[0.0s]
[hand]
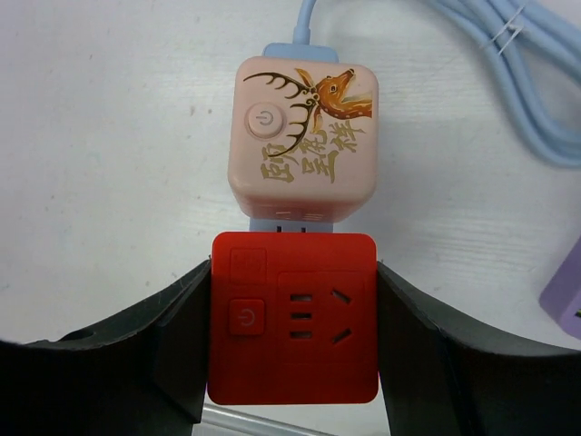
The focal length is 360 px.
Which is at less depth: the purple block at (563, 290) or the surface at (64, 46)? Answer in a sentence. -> Between the purple block at (563, 290) and the surface at (64, 46), the one that comes first in depth is the purple block at (563, 290).
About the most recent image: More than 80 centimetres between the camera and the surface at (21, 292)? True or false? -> false
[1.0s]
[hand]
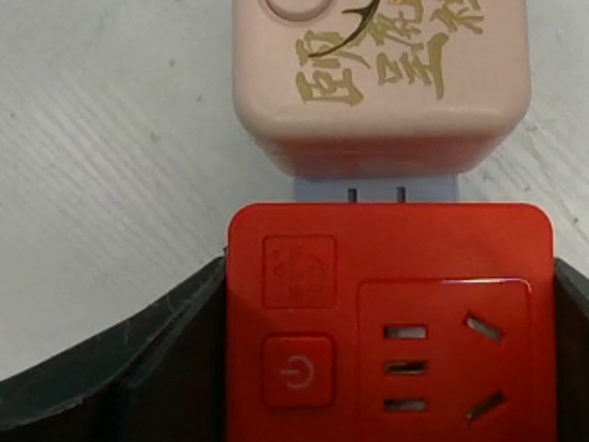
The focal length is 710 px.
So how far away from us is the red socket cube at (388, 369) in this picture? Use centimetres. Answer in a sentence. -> The scene depth at the red socket cube at (388, 369) is 12.4 centimetres.
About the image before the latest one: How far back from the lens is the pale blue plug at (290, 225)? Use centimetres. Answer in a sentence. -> The distance between the lens and the pale blue plug at (290, 225) is 16.3 centimetres.
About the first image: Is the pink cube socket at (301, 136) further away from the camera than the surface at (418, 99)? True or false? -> false
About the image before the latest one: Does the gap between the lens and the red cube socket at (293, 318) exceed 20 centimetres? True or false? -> false
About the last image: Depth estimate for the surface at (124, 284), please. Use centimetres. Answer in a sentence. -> The camera sees the surface at (124, 284) at a depth of 23.0 centimetres.
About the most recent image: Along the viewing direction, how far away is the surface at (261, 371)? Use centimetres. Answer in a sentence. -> The z-distance from the camera to the surface at (261, 371) is 12.7 centimetres.
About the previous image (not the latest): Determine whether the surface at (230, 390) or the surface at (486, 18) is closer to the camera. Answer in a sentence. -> Of the surface at (230, 390) and the surface at (486, 18), nearest the camera position is the surface at (230, 390).
